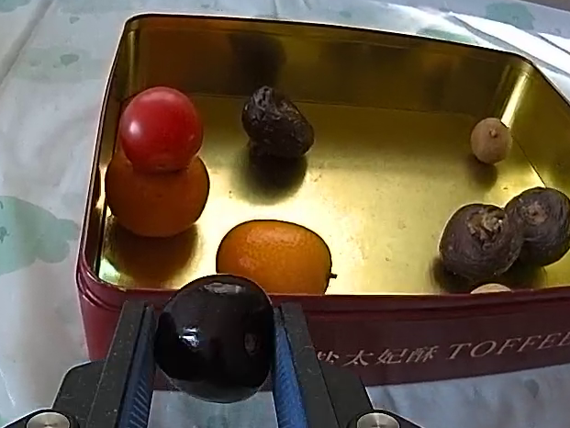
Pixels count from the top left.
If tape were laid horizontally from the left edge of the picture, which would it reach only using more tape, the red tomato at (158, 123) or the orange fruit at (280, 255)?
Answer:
the orange fruit
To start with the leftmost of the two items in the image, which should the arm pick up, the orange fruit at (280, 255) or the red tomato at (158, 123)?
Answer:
the red tomato
